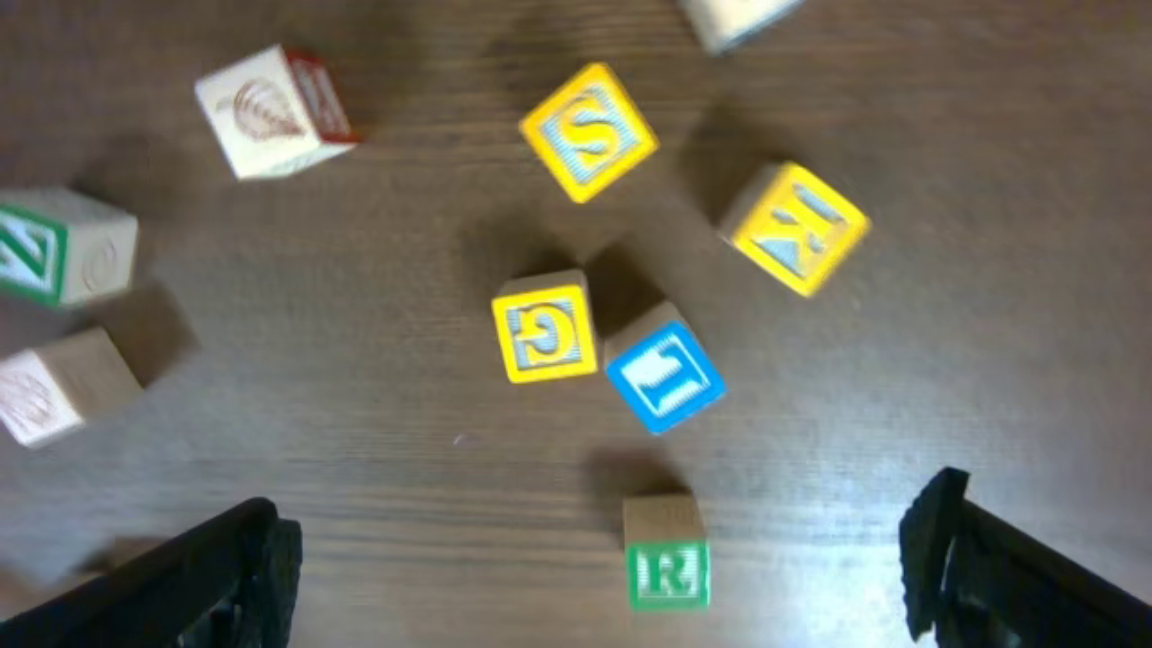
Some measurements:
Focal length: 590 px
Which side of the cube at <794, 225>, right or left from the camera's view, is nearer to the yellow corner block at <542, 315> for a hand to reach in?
left
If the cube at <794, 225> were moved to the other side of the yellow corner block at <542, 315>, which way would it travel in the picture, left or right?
left
